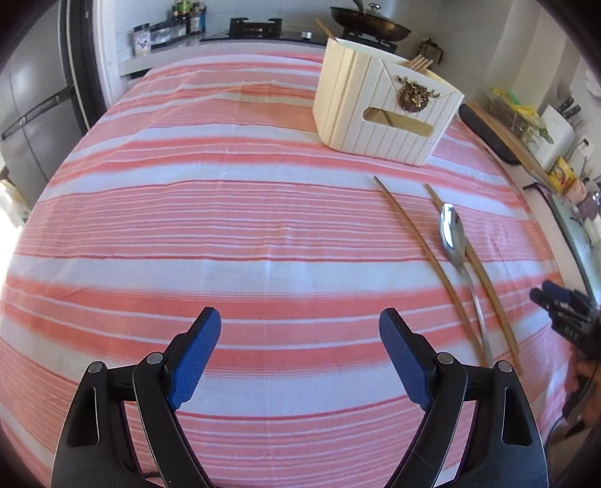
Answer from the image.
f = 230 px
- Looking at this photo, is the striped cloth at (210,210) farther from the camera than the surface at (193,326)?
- Yes.
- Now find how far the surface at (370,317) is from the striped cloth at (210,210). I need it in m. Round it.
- 0.15 metres.
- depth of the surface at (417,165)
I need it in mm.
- 272 millimetres.
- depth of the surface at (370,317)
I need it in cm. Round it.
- 15 centimetres.
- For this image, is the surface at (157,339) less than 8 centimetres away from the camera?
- No.
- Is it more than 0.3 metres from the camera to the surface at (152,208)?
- No.
